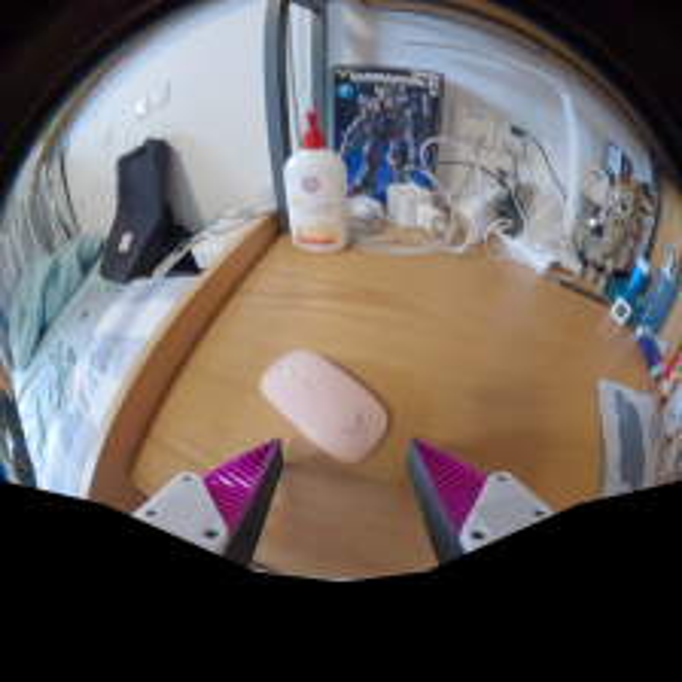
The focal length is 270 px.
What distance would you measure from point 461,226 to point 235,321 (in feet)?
1.26

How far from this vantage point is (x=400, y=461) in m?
0.20

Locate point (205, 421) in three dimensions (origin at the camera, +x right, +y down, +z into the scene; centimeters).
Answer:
(-12.8, 7.7, 21.9)

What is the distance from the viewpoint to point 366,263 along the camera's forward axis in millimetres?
359

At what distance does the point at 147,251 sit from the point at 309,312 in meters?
0.62

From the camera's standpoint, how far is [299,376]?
0.23 metres

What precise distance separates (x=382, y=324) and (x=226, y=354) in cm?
17.2

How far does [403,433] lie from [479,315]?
181 mm

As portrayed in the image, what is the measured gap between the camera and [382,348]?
0.27m

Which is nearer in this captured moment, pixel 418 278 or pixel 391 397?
pixel 391 397

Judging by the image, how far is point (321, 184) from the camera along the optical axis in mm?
288

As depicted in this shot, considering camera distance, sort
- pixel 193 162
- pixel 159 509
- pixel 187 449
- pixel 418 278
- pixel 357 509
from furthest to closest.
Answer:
1. pixel 193 162
2. pixel 418 278
3. pixel 187 449
4. pixel 357 509
5. pixel 159 509

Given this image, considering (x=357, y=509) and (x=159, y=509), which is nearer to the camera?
(x=159, y=509)

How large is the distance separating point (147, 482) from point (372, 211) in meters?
0.52

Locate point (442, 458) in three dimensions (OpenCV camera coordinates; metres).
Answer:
(0.054, 0.063, 0.126)

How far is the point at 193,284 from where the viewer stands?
0.942 feet

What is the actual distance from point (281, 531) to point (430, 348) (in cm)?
22.2

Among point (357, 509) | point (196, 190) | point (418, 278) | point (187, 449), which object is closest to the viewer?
point (357, 509)

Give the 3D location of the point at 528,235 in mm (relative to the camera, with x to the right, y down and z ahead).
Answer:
(319, -178, 345)

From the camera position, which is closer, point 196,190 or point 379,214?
point 379,214

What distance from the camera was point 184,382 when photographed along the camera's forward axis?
247 mm

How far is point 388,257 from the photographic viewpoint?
0.37 meters

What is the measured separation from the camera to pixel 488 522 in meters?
0.06
